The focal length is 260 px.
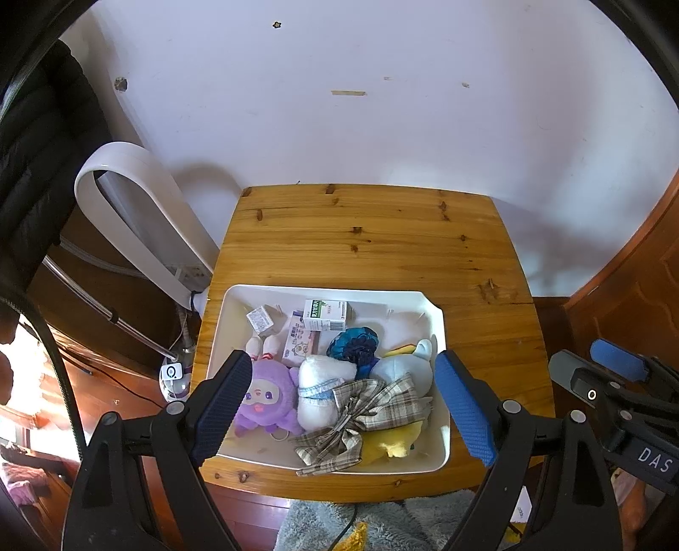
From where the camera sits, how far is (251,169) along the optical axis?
53.8 cm

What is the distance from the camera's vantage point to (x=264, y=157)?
515 mm

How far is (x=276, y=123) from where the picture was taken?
448 millimetres

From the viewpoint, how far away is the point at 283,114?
43.2cm

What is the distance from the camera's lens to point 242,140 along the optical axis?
476 millimetres

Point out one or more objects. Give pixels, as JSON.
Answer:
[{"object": "plaid bow", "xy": [361, 413]}, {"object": "yellow plush", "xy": [393, 443]}]

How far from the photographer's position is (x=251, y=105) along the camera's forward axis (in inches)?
16.18
